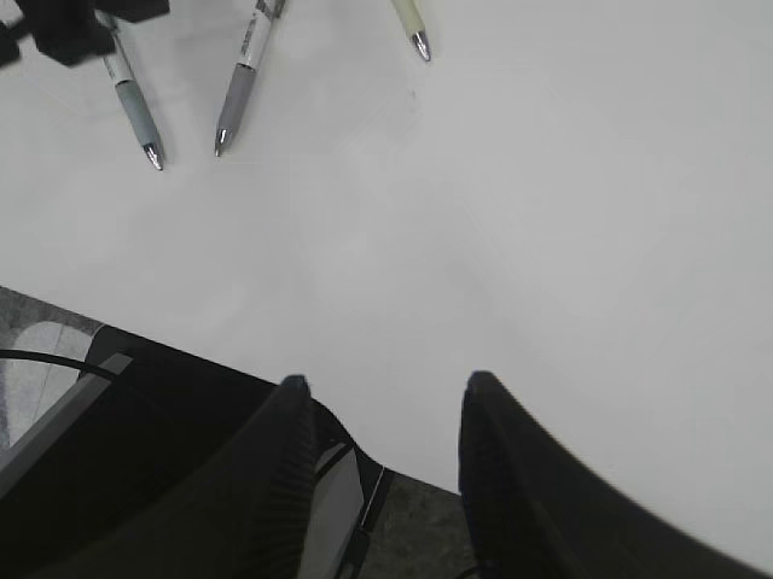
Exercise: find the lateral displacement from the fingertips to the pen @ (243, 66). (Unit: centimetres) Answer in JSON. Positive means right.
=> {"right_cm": -7.6}
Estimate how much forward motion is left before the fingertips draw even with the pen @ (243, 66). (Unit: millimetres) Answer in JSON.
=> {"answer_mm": 267}
